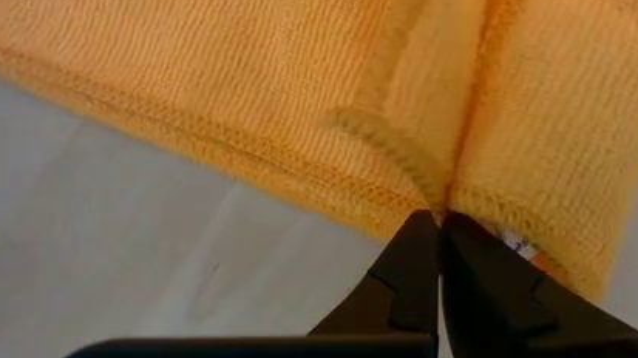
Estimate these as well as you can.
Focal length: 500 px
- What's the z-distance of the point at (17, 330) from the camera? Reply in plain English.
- 0.151m or so.
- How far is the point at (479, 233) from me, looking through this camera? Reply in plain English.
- Roughly 0.087m.
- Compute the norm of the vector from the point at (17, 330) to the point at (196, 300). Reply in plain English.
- They're about 0.050m apart.
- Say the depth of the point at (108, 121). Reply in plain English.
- About 0.148m from the camera.
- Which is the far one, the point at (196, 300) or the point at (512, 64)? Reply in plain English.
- The point at (196, 300) is more distant.
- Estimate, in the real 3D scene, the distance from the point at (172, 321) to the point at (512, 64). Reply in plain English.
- Roughly 0.113m.
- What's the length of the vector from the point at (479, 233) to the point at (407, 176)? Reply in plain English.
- 0.043m
